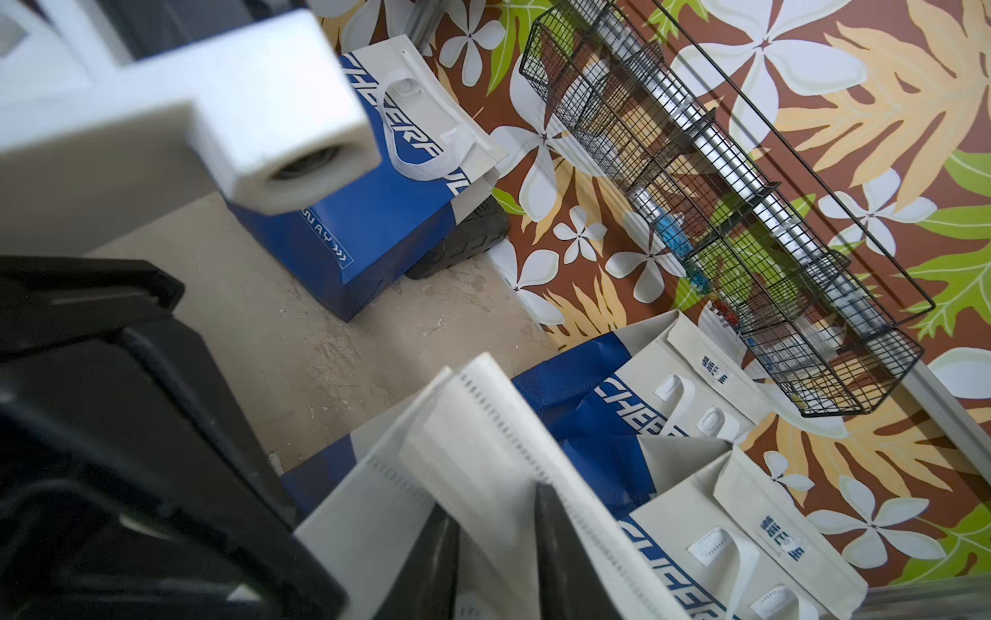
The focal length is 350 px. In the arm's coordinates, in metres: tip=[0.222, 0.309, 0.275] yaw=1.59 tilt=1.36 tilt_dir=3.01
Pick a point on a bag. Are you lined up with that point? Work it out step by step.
Bag: at (679, 388)
Going straight down, the gripper lands at: (495, 507)
Error right in the image ~ 0.281 m
Error up in the image ~ 0.192 m
Image right, in the arm's axes = (cos(yaw), sin(yaw)) = (cos(1.59), sin(1.59)) = (-0.019, 1.000)
Image up, in the arm's axes = (-sin(yaw), cos(yaw)) = (-1.000, -0.019)
Move = error right * image right + error up * image up = 0.281 * (-0.019, 1.000) + 0.192 * (-1.000, -0.019) = (-0.197, 0.277) m
New position = tip + move = (0.222, 0.309) + (-0.197, 0.277) = (0.025, 0.586) m
Distance to move = sqrt((-0.197)**2 + 0.277**2) = 0.340 m
Lined up (within 0.02 m)? 0.340 >= 0.02, so no
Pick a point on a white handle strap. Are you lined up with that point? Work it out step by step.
White handle strap: at (456, 140)
Going straight down, the gripper lands at: (495, 507)
Error right in the image ~ -0.023 m
Error up in the image ~ 0.368 m
Image right, in the arm's axes = (cos(yaw), sin(yaw)) = (cos(1.59), sin(1.59)) = (-0.019, 1.000)
Image up, in the arm's axes = (-sin(yaw), cos(yaw)) = (-1.000, -0.019)
Move = error right * image right + error up * image up = -0.023 * (-0.019, 1.000) + 0.368 * (-1.000, -0.019) = (-0.368, -0.030) m
New position = tip + move = (0.222, 0.309) + (-0.368, -0.030) = (-0.146, 0.279) m
Distance to move = sqrt((-0.368)**2 + (-0.030)**2) = 0.369 m
Lined up (within 0.02 m)? 0.369 >= 0.02, so no
